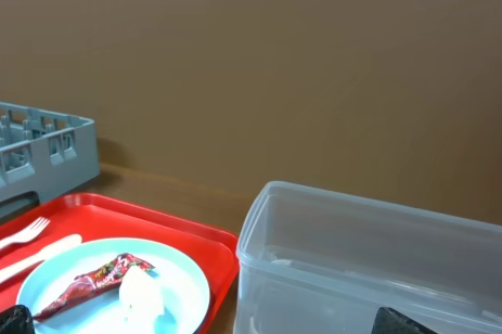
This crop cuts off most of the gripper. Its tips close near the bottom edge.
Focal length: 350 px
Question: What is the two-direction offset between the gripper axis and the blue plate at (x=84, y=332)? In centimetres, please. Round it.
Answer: left by 11 centimetres, down by 18 centimetres

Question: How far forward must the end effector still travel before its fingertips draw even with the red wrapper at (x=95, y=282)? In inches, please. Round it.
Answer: 9 inches

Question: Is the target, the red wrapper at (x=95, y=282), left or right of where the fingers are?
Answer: left

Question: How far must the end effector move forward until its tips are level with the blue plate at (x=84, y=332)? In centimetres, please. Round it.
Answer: 17 centimetres

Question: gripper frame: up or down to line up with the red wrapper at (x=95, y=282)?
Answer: down

